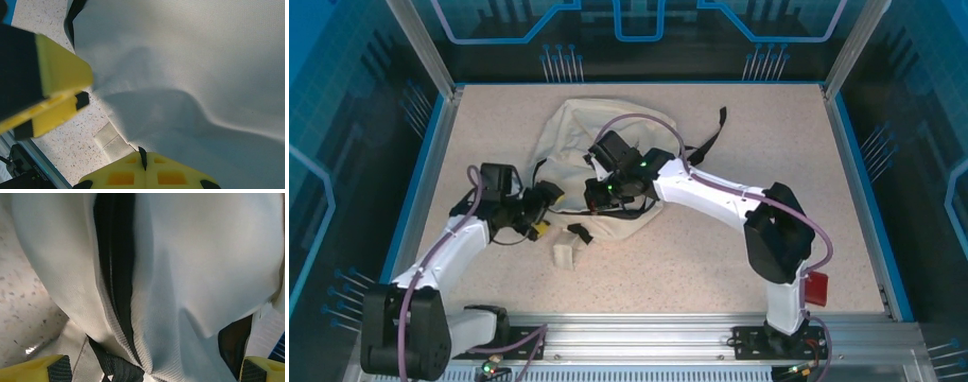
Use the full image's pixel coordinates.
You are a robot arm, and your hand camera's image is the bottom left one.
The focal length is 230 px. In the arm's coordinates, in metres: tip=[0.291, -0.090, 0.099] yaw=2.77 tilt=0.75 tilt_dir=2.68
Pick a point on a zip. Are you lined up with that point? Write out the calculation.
Zip: at (114, 262)
Where the gripper would land if lowered straight down: (154, 366)
Error right in the image ≈ -0.003 m
Error up in the image ≈ 0.043 m
Image right, in the arm's axes = (cos(yaw), sin(yaw)) = (cos(2.77), sin(2.77)) = (-0.932, 0.363)
Image up, in the arm's axes = (-sin(yaw), cos(yaw)) = (-0.363, -0.932)
Move = error right · image right + error up · image up = -0.003 · (-0.932, 0.363) + 0.043 · (-0.363, -0.932) = (-0.013, -0.041) m
Target = tip + move = (0.291, -0.090) + (-0.013, -0.041) = (0.278, -0.131) m
Distance to move = √((-0.013)² + (-0.041)²) = 0.043 m
Lined up (within 0.02 m)? 0.043 ≥ 0.02, so no
